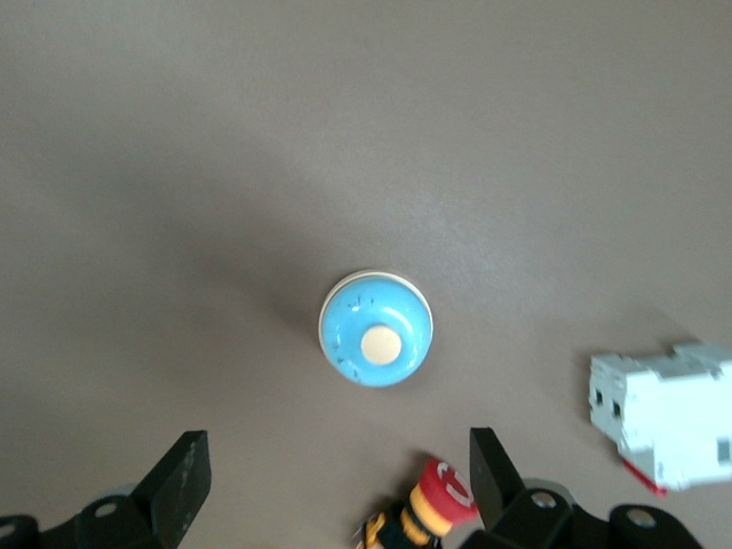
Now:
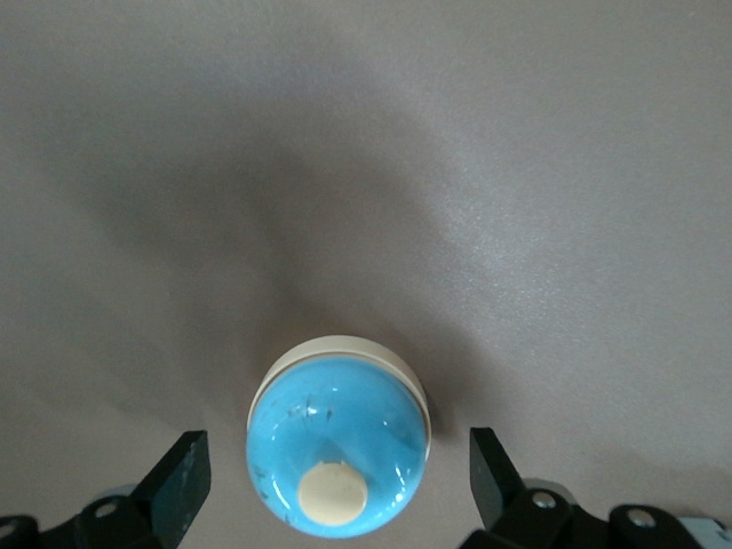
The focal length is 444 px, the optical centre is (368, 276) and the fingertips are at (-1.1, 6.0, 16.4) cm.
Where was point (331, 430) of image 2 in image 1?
[374, 309]
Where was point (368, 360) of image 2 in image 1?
[387, 277]
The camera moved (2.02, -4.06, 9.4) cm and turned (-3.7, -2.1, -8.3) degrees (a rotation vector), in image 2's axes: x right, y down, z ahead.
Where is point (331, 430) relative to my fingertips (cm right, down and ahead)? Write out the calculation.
Same point in image 1: (374, 309)
Lens distortion: small
Corrected for the turn = (374, 309) rotated by (3.7, 2.1, 8.3) degrees = (387, 282)
Parallax in y = 282 - 430 = -148 px
Pixels from centre = 282 - 276 = 6 px
Depth = (focal length · move down - pixels from centre · move ahead) / parallax = (444 · (-4.06) - 6 · 9.4) / (-148) = (-1802.64 - 56.4) / (-148) = -1859.04 / (-148) = 12.6 cm
Right of the camera = (x - centre x) · depth / focal length = (331 - 368) · 12.6 / 444 = -1.1 cm
Down from the camera = (y - centre y) · depth / focal length = (430 - 276) · 12.6 / 444 = 4.4 cm
Offset = (right, down, depth) - fingertips = (-1.1, 4.4, 12.6) - (-1.1, 6.0, 16.4) = (0.0, -1.6, -3.8) cm
Would closing now pinch that exact spot? no
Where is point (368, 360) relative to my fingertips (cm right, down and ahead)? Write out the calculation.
Same point in image 1: (387, 277)
Lens distortion: small
Corrected for the turn = (387, 277) rotated by (3.7, 2.1, 8.3) degrees = (405, 252)
Parallax in y = 252 - 360 = -108 px
Pixels from centre = 252 - 276 = -24 px
Depth = (focal length · move down - pixels from centre · move ahead) / parallax = (444 · (-4.06) - (-24) · 9.4) / (-108) = (-1802.64 - (-225.6)) / (-108) = -1577.04 / (-108) = 14.6 cm
Right of the camera = (x - centre x) · depth / focal length = (368 - 368) · 14.6 / 444 = 0.0 cm
Down from the camera = (y - centre y) · depth / focal length = (360 - 276) · 14.6 / 444 = 2.8 cm
Offset = (right, down, depth) - fingertips = (0.0, 2.8, 14.6) - (-1.1, 6.0, 16.4) = (1.1, -3.2, -1.8) cm
Would closing now pinch that exact spot? no
